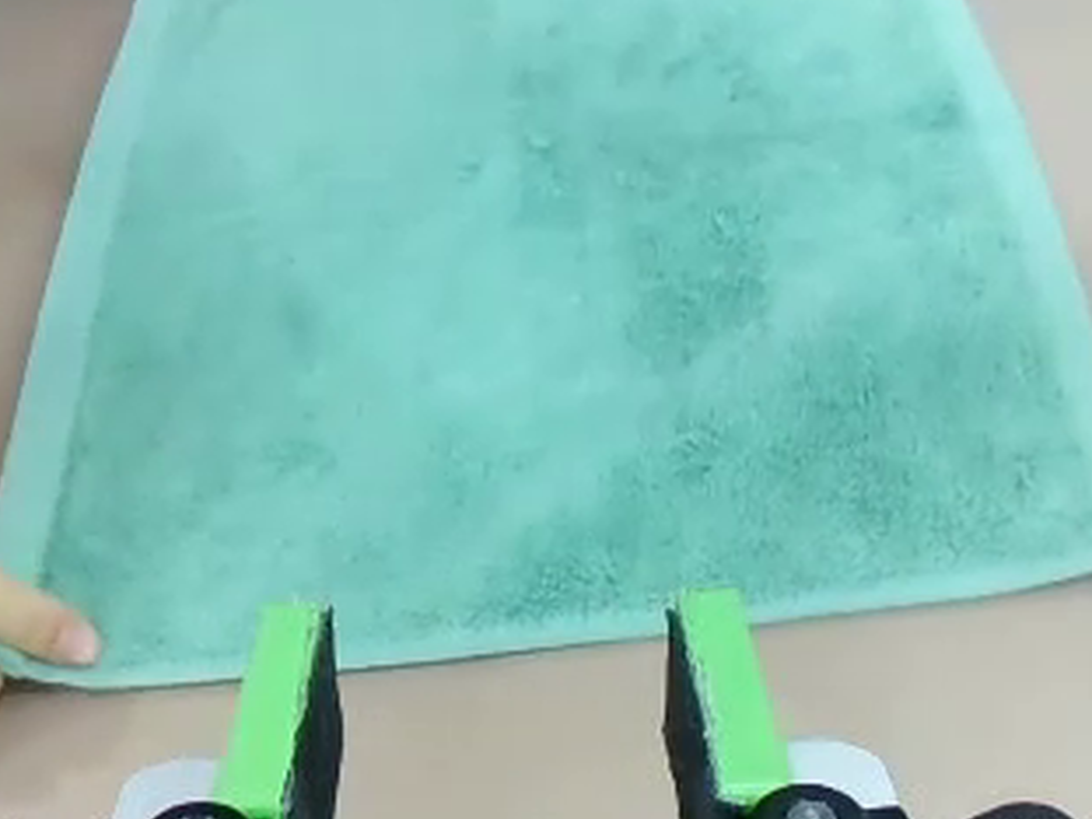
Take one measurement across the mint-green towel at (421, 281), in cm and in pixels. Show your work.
Actual size ≈ 34.5 cm
Opposite edges: (38, 320), (1055, 218)
Size in pixels = √((1055 - 38)² + (320 - 218)²) = 1022 px
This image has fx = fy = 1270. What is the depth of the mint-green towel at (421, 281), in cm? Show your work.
Distance = focal length · actual size / size in pixels = 1270 · 34.5 / 1022 = 42.9 cm
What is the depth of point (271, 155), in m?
0.454
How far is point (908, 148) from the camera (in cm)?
41.8
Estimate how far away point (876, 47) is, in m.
0.451
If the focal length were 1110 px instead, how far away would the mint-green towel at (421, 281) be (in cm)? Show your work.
Distance = focal length · actual size / size in pixels = 1110 · 34.5 / 1022 = 37.5 cm
